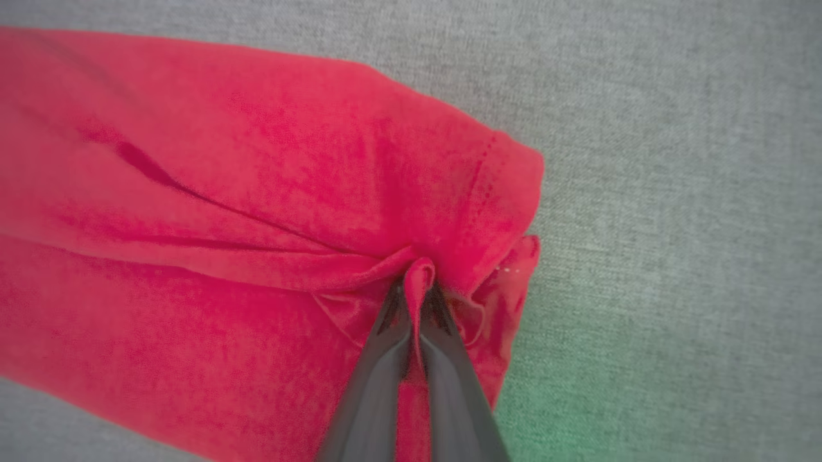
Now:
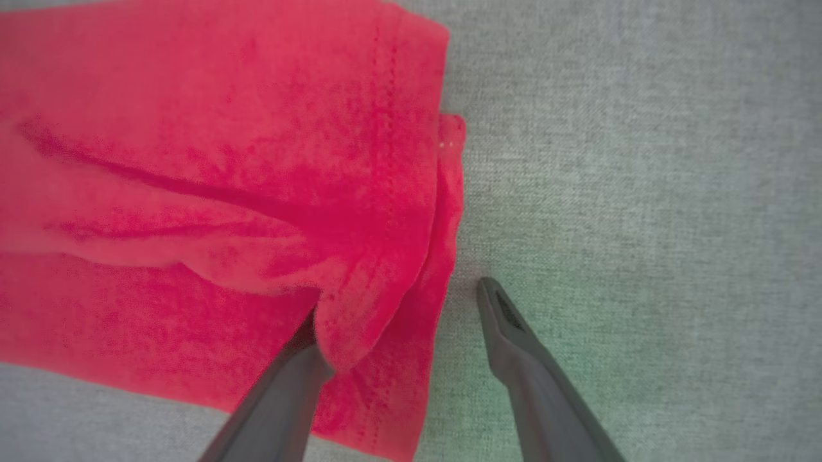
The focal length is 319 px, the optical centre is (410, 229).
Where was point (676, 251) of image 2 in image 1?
[747, 364]
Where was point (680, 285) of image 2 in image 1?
[748, 399]
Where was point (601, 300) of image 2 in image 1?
[671, 407]
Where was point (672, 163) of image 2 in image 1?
[749, 277]
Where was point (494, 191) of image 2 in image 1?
[574, 280]
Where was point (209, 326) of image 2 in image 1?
[258, 379]
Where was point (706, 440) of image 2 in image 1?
out of view
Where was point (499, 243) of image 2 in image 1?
[574, 334]
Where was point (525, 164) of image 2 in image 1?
[608, 258]
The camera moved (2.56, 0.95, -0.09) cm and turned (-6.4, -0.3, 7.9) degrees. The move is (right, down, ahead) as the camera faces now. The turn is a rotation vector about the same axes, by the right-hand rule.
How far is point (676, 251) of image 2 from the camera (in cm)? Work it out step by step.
Same point in image 1: (747, 364)
Lens distortion: too large to triangulate
Depth by eye ≈ 9.5 cm
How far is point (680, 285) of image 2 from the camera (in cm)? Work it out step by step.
Same point in image 1: (748, 399)
Lens distortion: too large to triangulate
Depth by eye ≈ 9.6 cm
